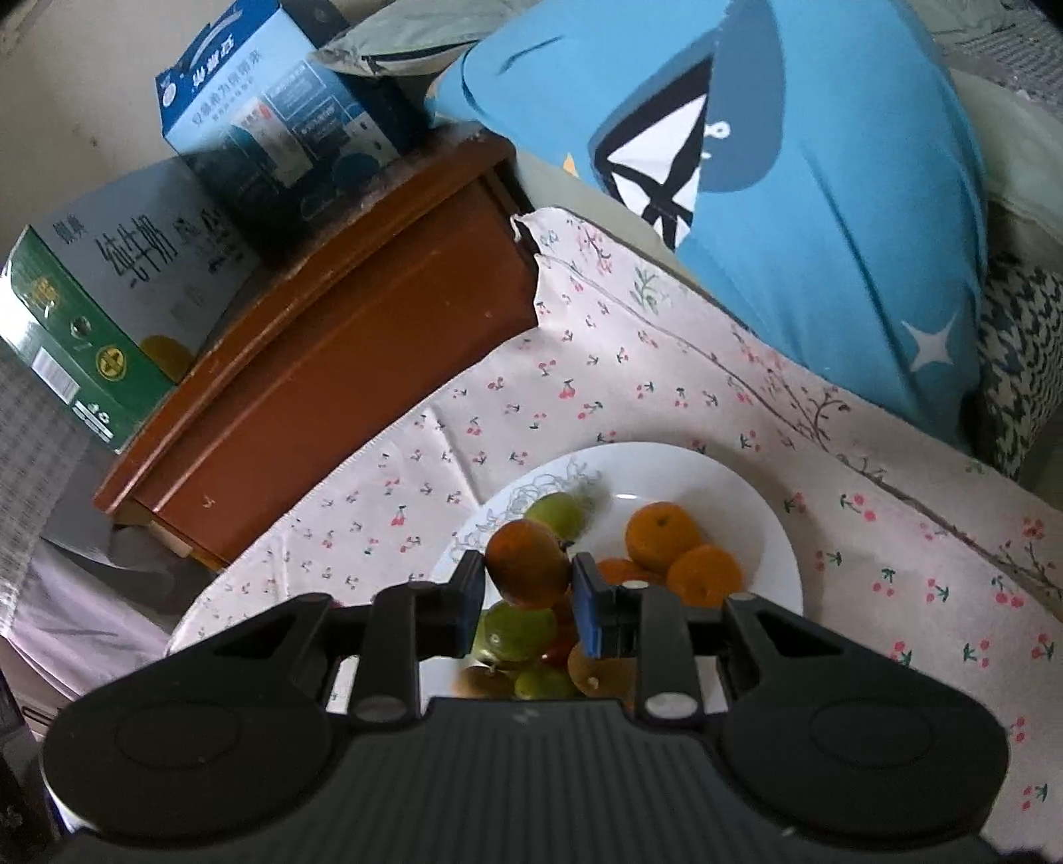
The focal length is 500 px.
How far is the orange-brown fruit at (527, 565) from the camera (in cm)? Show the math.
Real size ≈ 2.1 cm
Edge pixels: (495, 584), (560, 548)
Apparent size = √((560 − 495)² + (584 − 548)²) = 74 px
Depth = focal length × real size / apparent size = 500 × 2.1 / 74 = 14.2 cm
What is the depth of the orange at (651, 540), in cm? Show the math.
Real size ≈ 3.3 cm
Edge pixels: (631, 558), (686, 512)
Apparent size = √((686 − 631)² + (558 − 512)²) = 72 px
Depth = focal length × real size / apparent size = 500 × 3.3 / 72 = 22.9 cm
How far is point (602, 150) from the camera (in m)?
0.190
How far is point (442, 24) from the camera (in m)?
0.305
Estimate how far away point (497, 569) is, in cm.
13.3
